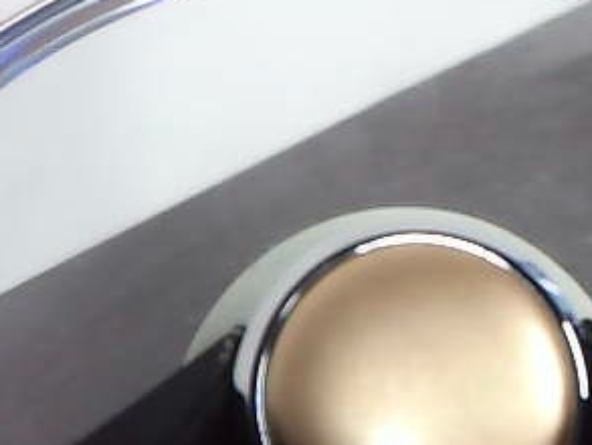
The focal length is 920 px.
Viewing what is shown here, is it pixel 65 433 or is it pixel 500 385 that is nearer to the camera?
pixel 500 385

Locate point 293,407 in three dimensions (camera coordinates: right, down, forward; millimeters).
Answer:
(0, 20, 102)

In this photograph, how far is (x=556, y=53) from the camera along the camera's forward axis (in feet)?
2.948

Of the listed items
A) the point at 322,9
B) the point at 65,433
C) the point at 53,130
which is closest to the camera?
the point at 65,433

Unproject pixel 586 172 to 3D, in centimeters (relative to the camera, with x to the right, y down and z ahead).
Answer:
(25.2, -4.2, 77.3)

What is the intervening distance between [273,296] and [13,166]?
701mm

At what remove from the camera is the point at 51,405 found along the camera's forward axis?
0.733 m

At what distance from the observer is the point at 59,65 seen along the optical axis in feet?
2.451

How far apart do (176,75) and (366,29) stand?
0.190 meters

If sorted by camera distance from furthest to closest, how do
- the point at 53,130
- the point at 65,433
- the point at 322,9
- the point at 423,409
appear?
the point at 322,9
the point at 53,130
the point at 65,433
the point at 423,409

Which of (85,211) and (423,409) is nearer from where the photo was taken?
(423,409)

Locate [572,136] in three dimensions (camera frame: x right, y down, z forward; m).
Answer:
(0.251, -0.078, 0.810)

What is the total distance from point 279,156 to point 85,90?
0.639 feet

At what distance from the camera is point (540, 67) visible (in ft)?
2.916

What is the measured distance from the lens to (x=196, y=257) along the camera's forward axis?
31.89 inches

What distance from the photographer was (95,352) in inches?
29.91

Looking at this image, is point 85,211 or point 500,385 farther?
point 85,211

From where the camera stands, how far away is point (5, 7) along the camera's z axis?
2.273 ft

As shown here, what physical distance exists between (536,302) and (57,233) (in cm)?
76.4

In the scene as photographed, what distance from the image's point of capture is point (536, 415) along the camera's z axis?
99mm

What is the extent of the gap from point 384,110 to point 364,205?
0.133 meters

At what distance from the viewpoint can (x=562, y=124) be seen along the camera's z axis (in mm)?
824

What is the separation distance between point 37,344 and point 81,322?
0.037 metres
